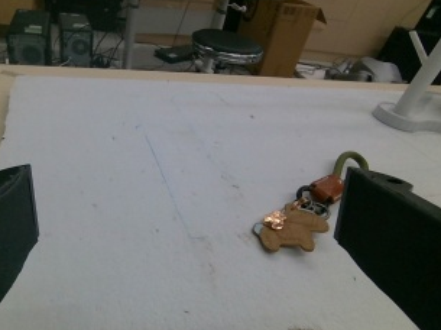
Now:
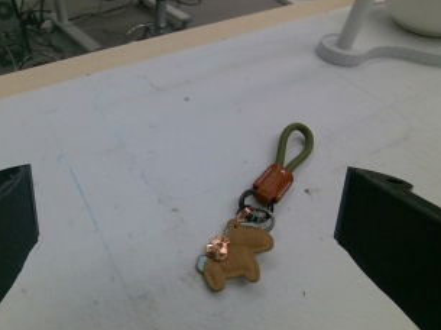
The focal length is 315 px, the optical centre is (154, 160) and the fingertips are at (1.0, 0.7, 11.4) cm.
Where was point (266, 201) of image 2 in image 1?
[321, 199]
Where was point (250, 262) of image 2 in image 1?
[306, 237]
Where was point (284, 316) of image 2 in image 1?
[334, 289]
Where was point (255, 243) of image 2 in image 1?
[311, 224]
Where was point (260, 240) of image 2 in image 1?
[316, 223]
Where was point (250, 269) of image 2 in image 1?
[305, 242]
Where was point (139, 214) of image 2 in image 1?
[203, 181]
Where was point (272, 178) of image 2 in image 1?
[329, 183]
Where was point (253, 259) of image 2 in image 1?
[309, 235]
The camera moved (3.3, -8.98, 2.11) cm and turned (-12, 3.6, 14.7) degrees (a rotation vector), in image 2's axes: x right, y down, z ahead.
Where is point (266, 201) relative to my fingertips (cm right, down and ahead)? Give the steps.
Same point in image 1: (321, 199)
Lens distortion: small
Corrected for the turn = (321, 199) rotated by (12, -3.6, -14.7) degrees = (294, 93)
Disparity in y = 93 - 201 = -108 px
Pixels from centre = 93 - 160 = -67 px
Depth = (focal length × move down - pixels from centre × move ahead) / disparity = (315 × (-8.98) - (-67) × 2.11) / (-108) = (-2828.7 - (-141.37)) / (-108) = -2687.33 / (-108) = 24.9 cm
Right of the camera = (x - centre x) × depth / focal length = (266 - 154) × 24.9 / 315 = 8.9 cm
Down from the camera = (y - centre y) × depth / focal length = (201 - 160) × 24.9 / 315 = 3.2 cm
From the fingertips = (right, down, depth) - fingertips = (8.9, 3.2, 24.9) - (1.0, 0.7, 11.4) = (7.9, 2.5, 13.5) cm
Is that point where the fingertips would close? no
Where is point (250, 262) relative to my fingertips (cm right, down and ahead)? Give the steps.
Same point in image 1: (306, 237)
Lens distortion: small
Corrected for the turn = (306, 237) rotated by (12, -3.6, -14.7) degrees = (286, 133)
Disparity in y = 133 - 262 = -129 px
Pixels from centre = 133 - 160 = -27 px
Depth = (focal length × move down - pixels from centre × move ahead) / disparity = (315 × (-8.98) - (-27) × 2.11) / (-129) = (-2828.7 - (-56.97)) / (-129) = -2771.73 / (-129) = 21.5 cm
Right of the camera = (x - centre x) × depth / focal length = (250 - 154) × 21.5 / 315 = 6.6 cm
Down from the camera = (y - centre y) × depth / focal length = (262 - 160) × 21.5 / 315 = 7.0 cm
From the fingertips = (right, down, depth) - fingertips = (6.6, 7.0, 21.5) - (1.0, 0.7, 11.4) = (5.6, 6.3, 10.1) cm
Is that point where the fingertips would close? no
